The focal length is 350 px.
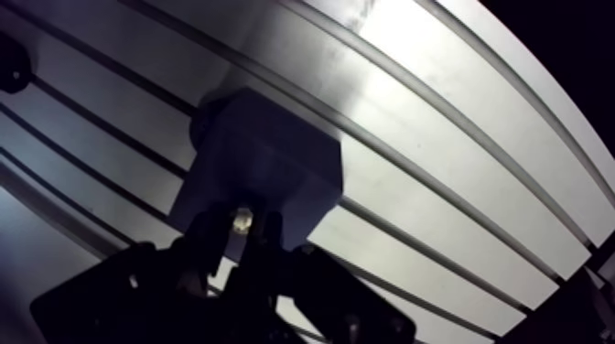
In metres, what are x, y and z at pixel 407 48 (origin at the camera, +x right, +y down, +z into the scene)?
(0.066, -0.086, 0.207)

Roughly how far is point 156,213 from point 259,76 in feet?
0.493

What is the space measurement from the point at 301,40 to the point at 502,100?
146 mm

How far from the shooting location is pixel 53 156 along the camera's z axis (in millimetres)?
263

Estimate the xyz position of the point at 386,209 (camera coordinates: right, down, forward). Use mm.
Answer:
(63, 22, 262)

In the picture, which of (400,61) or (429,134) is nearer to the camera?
(400,61)

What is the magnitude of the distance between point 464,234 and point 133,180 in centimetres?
27.9

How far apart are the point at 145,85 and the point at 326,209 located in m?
0.163

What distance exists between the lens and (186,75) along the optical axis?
22.5 cm

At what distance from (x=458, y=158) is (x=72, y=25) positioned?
0.312 metres

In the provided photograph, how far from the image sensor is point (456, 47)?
20.3 centimetres

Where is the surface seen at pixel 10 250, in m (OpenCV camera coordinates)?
(-0.362, 0.085, 0.314)

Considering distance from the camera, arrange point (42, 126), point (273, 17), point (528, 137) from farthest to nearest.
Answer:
point (42, 126) → point (528, 137) → point (273, 17)

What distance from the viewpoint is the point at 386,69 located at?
22.0cm

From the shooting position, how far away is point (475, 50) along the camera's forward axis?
0.202 m

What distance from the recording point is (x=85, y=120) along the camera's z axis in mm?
245

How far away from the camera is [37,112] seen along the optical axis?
24.3 cm

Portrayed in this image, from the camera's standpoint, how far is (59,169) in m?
0.269

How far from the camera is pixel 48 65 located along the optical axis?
8.81 inches

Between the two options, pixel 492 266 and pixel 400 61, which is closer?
pixel 400 61

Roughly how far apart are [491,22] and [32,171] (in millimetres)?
419

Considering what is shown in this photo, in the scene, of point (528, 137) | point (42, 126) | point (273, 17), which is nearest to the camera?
point (273, 17)

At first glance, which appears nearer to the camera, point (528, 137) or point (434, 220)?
point (528, 137)
